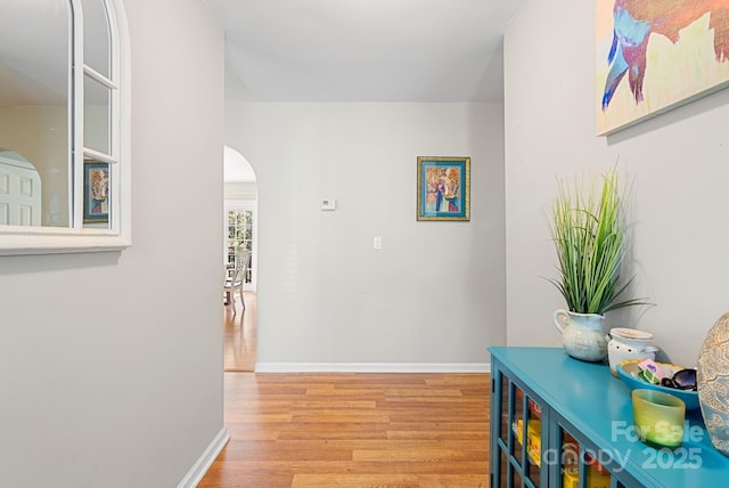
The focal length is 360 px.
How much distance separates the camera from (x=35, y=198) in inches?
35.3

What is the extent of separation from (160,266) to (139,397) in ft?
1.64

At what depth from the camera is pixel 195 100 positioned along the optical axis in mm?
1795

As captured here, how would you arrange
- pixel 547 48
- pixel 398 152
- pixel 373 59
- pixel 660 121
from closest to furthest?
1. pixel 660 121
2. pixel 547 48
3. pixel 373 59
4. pixel 398 152

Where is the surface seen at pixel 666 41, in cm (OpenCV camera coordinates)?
(82, -55, 97)

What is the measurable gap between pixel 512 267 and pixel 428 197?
55.7 inches

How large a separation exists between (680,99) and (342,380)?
9.33 feet

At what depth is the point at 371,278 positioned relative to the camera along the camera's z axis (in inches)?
132

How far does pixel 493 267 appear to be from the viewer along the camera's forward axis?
335 cm

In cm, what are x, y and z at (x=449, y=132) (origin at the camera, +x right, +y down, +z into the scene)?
(79, -103, 334)

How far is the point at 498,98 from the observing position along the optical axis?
3.24m

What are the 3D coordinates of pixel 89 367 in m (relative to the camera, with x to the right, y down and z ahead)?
(-0.83, 0.37, 1.09)

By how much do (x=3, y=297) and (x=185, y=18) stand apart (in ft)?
4.80

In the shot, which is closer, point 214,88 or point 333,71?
point 214,88

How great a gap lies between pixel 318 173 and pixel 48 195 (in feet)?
8.08

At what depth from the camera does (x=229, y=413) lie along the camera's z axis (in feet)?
8.21

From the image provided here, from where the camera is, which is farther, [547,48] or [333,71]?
[333,71]

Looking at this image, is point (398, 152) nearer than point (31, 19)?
No

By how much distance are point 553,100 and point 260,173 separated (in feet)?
8.06

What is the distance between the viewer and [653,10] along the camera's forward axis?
3.32 ft

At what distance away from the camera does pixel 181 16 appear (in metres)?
1.67

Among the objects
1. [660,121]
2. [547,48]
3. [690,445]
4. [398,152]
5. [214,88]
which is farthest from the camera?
[398,152]

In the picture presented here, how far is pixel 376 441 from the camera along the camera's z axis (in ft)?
7.03
